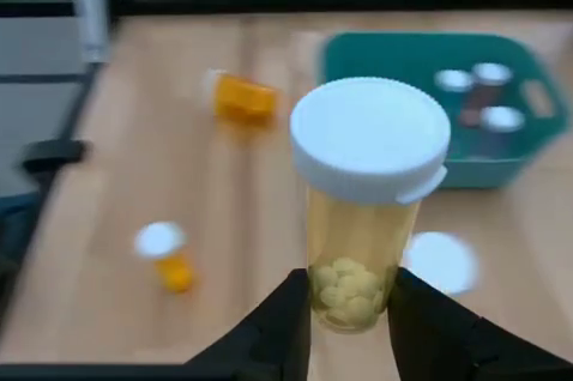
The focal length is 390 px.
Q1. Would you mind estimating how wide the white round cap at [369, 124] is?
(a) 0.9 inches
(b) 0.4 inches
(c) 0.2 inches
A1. (a) 0.9 inches

